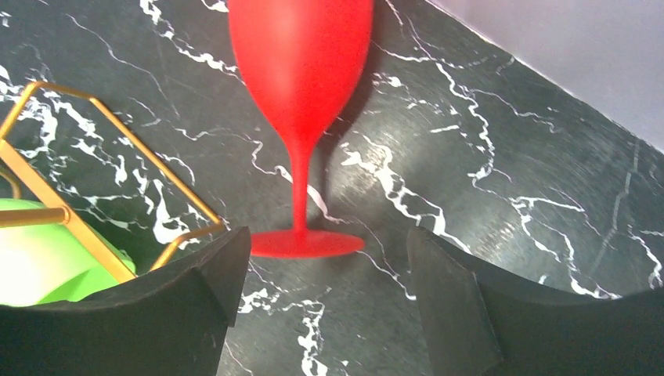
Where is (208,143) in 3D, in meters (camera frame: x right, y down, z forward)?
(-0.092, -0.035, 0.250)

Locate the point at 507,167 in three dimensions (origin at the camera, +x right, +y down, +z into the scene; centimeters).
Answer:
(10.9, -1.5, 21.1)

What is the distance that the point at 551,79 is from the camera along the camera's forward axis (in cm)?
20.4

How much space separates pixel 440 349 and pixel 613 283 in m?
0.162

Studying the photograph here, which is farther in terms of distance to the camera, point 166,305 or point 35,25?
point 35,25

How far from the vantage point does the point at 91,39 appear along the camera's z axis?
0.876 feet

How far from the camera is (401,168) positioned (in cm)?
22.4

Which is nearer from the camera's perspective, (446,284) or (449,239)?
(446,284)

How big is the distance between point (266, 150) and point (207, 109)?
0.056 metres

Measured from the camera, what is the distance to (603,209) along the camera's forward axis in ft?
0.660

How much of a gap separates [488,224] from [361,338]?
0.374 feet

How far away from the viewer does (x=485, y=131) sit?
21.3 cm

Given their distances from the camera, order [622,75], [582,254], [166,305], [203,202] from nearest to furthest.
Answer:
1. [166,305]
2. [622,75]
3. [582,254]
4. [203,202]

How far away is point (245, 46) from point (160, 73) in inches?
4.59

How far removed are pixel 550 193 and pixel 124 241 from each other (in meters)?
0.307

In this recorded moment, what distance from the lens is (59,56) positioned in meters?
0.274

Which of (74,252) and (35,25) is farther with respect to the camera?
(35,25)

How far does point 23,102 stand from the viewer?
22.2cm

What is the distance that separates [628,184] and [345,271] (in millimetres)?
180

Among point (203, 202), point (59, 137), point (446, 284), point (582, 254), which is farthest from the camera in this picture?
point (59, 137)

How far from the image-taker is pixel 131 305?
6.6 cm

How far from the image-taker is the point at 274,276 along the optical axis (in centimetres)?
24.4

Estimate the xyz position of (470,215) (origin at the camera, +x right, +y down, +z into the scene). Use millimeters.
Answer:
(88, 15, 216)
